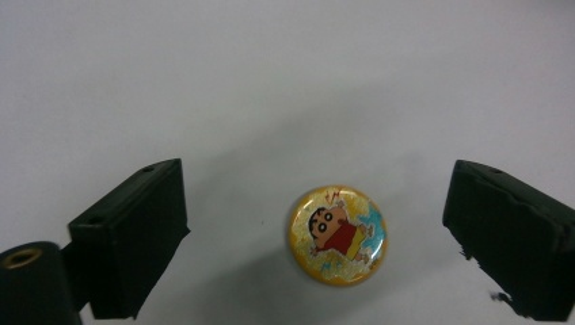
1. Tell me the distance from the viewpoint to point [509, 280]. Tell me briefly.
6.8 centimetres from the camera.
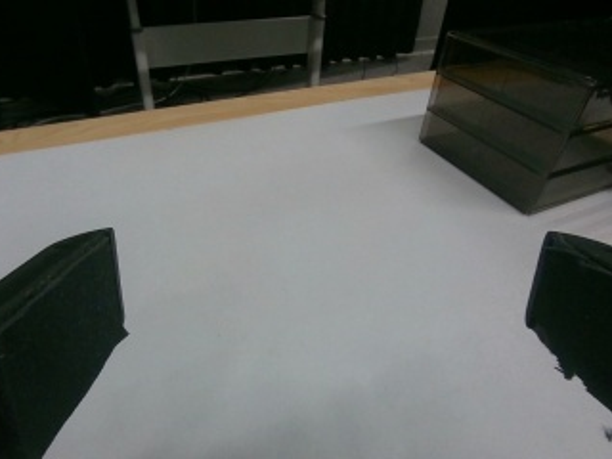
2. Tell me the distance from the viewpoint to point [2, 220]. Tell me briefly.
28.2 centimetres from the camera.
